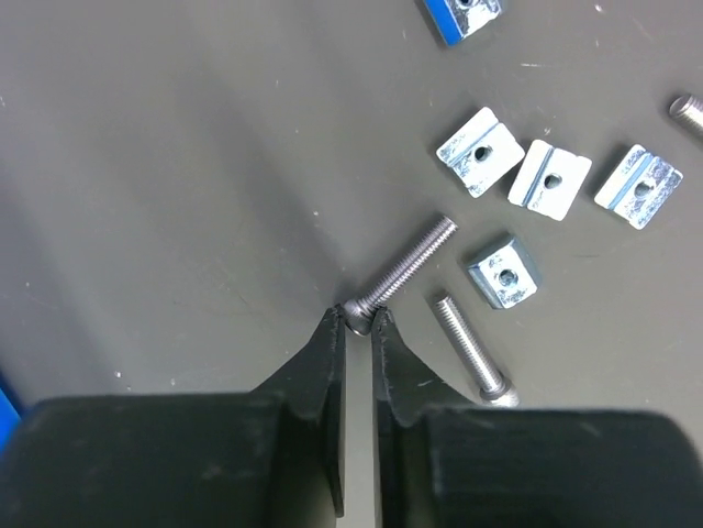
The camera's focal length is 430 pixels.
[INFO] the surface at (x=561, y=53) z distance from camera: 12 cm
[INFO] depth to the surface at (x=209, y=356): 16 cm
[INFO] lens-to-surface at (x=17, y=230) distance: 15 cm
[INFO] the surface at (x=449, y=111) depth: 13 cm
